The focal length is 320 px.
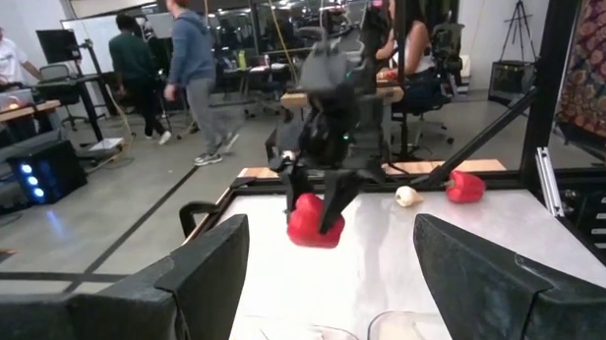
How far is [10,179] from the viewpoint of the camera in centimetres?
291.0

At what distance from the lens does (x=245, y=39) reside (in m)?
4.42

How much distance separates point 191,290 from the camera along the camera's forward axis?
0.06 metres

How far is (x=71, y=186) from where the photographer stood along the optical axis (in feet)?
10.29

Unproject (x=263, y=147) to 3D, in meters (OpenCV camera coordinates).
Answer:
(-0.462, -0.256, 3.707)

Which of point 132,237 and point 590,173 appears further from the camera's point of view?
point 132,237

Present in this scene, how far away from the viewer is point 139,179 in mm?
3284

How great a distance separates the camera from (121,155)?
3989mm

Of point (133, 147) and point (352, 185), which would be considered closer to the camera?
point (352, 185)

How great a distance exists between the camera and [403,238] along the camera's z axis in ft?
2.05

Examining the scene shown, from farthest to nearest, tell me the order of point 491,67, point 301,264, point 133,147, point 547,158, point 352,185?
1. point 491,67
2. point 133,147
3. point 547,158
4. point 301,264
5. point 352,185

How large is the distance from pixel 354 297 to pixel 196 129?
4.62m

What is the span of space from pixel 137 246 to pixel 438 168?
211.3cm

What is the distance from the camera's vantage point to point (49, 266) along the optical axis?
2.07 meters

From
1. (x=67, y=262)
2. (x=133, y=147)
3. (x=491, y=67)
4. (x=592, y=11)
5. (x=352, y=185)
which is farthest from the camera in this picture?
(x=491, y=67)

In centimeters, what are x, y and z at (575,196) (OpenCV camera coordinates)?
(62.5, 6.0, 72.5)

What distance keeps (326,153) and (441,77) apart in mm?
1943

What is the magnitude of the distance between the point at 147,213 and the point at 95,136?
7.008 ft

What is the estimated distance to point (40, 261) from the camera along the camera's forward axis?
2.13m

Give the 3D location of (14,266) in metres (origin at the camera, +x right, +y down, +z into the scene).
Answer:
(-1.946, 0.653, 2.112)

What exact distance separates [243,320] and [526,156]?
69.6 cm

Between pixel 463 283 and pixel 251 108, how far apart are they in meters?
5.16

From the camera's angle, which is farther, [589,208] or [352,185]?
[589,208]
